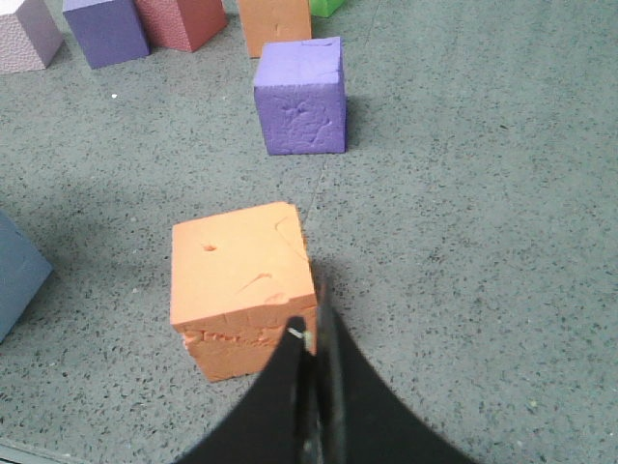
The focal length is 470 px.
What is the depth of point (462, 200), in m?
0.309
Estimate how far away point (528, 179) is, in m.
0.315
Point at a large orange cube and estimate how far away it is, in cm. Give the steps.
Pixel: (241, 271)
Edge pixels: (170, 308), (311, 276)
Span in the image = √((311 - 170)² + (308 - 276)²) = 145 px
True span ≈ 6.3 cm
Distance from the camera = focal length × true span / span in the image = 470 × 6.3 / 145 = 20.4 cm
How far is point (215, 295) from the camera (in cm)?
20.9
